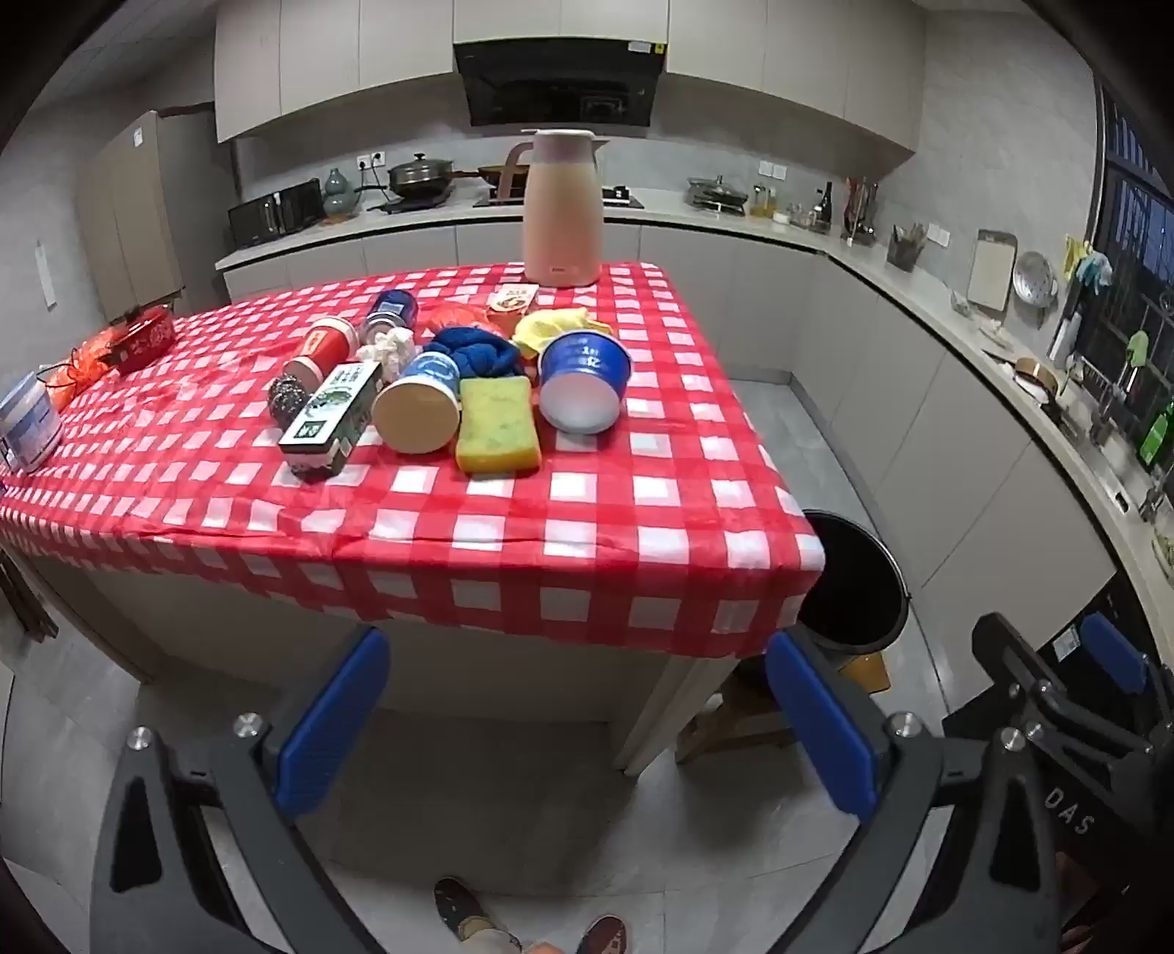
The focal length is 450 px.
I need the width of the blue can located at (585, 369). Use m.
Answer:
0.071
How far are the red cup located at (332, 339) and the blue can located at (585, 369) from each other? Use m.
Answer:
0.307
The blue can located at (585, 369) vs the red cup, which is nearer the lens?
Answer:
blue can
